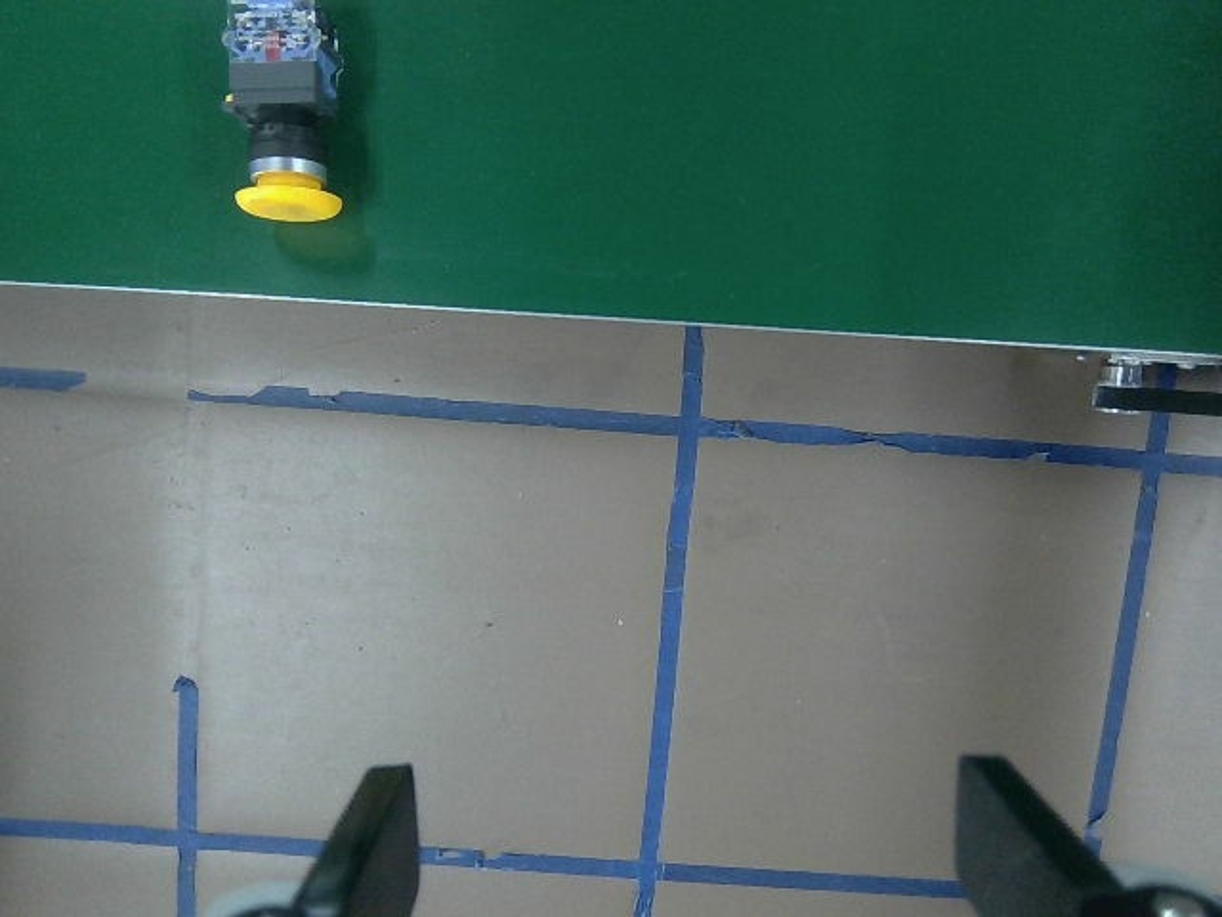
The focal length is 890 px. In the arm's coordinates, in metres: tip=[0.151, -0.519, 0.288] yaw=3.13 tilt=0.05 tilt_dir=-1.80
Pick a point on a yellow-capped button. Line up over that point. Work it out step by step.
Yellow-capped button: pixel (281, 195)
Going straight down, the gripper lands at: (634, 537)
Error right in the image ≈ -0.135 m
Error up in the image ≈ 0.149 m
Image right, in the arm's axes = (cos(yaw), sin(yaw)) = (cos(3.13), sin(3.13)) = (-1.000, 0.012)
Image up, in the arm's axes = (-sin(yaw), cos(yaw)) = (-0.012, -1.000)
Move = error right × image right + error up × image up = -0.135 × (-1.000, 0.012) + 0.149 × (-0.012, -1.000) = (0.133, -0.151) m
Goal = tip + move = (0.151, -0.519) + (0.133, -0.151) = (0.284, -0.670) m
Distance to move = √(0.133² + (-0.151)²) = 0.201 m
Lined up before moving (within 0.02 m)? 0.201 ≥ 0.02, so no
